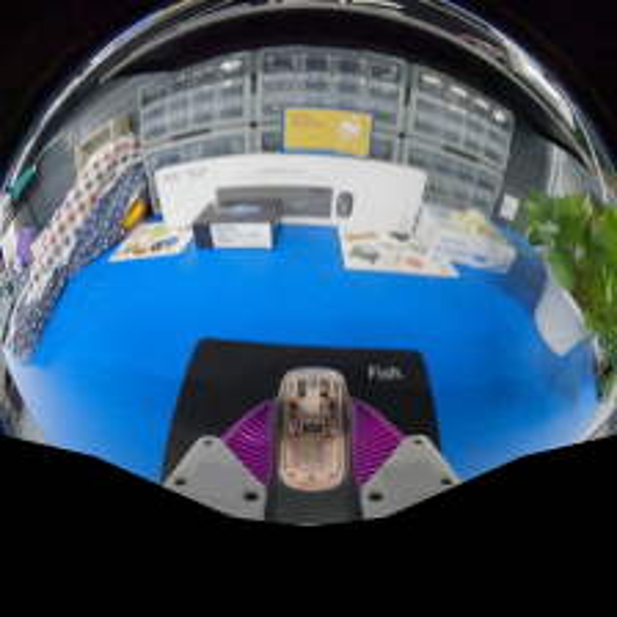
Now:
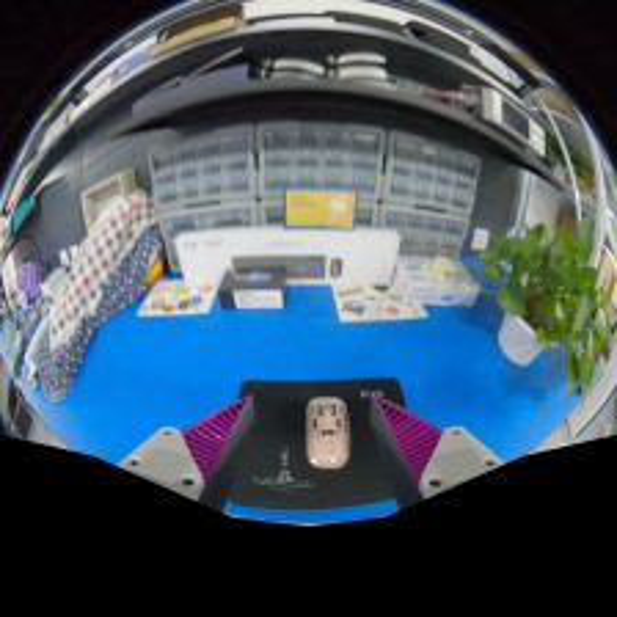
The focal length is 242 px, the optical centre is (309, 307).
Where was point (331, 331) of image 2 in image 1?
[334, 283]
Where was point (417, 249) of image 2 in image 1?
[444, 198]
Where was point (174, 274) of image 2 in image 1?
[157, 216]
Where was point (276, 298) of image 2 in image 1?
[264, 235]
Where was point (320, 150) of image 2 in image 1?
[331, 73]
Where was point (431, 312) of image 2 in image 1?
[461, 272]
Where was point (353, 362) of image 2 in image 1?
[360, 323]
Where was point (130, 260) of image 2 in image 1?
[109, 201]
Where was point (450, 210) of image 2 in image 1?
[482, 160]
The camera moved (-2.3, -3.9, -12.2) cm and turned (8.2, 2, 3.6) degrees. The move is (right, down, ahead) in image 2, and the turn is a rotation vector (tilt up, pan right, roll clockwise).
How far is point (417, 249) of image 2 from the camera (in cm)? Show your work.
Same point in image 1: (444, 198)
Lens distortion: too large to triangulate
Depth by eye ≈ 61.8 cm
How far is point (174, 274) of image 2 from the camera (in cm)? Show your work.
Same point in image 1: (157, 216)
Lens distortion: too large to triangulate
Depth by eye ≈ 64.8 cm
